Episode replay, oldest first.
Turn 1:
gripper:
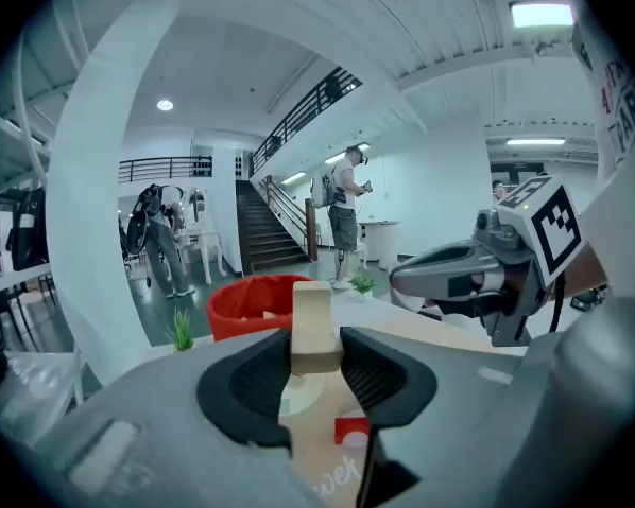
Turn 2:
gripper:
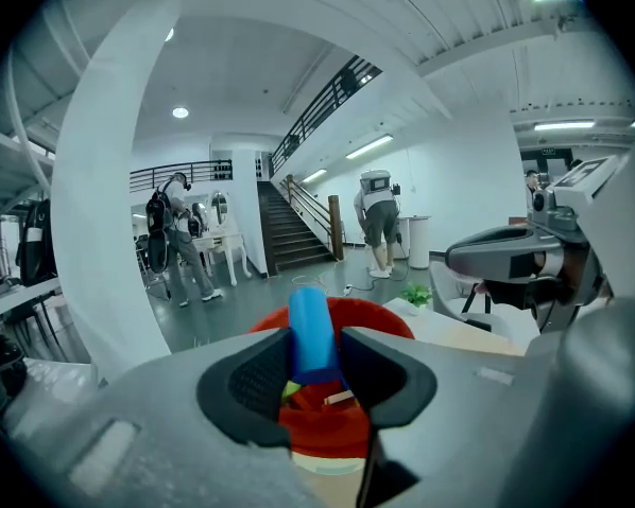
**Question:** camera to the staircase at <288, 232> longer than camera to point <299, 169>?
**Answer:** No.

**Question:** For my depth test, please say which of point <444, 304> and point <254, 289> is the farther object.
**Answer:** point <254, 289>

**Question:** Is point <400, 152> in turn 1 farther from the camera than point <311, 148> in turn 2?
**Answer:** No.

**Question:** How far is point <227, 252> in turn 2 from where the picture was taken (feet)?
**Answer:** 6.9

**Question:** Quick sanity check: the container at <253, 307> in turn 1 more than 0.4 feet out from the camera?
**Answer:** Yes.

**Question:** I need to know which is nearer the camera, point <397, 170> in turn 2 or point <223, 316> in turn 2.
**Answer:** point <223, 316> in turn 2

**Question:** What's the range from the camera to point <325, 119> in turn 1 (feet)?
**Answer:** 7.8

